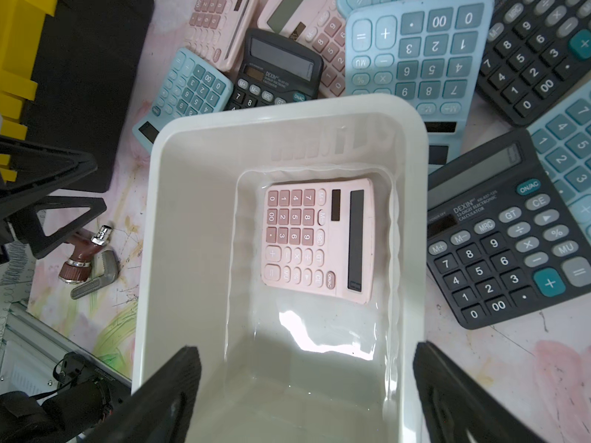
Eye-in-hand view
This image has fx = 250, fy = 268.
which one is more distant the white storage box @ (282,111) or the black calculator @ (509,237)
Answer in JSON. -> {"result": "black calculator"}
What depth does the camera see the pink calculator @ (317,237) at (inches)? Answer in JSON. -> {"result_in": 11.1}
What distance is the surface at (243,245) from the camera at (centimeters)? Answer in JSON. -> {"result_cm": 31.5}
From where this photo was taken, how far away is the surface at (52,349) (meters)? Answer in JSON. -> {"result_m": 0.484}
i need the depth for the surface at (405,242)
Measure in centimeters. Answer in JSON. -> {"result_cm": 14.1}
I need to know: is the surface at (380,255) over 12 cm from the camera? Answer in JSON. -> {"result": true}
